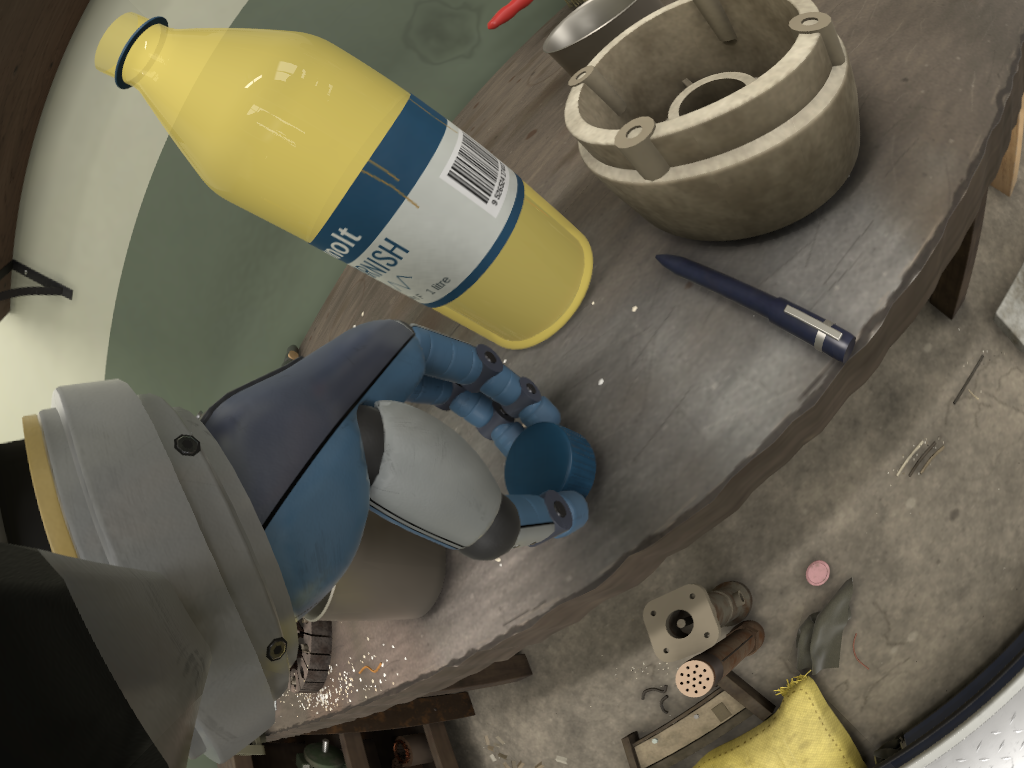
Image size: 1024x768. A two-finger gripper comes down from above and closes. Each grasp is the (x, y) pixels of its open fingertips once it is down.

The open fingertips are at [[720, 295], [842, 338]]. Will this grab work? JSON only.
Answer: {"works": false, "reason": "too_narrow"}

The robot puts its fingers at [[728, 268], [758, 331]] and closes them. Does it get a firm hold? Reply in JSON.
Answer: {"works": false, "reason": "slips"}

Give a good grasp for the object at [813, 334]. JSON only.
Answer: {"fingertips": [[720, 331], [762, 266]]}

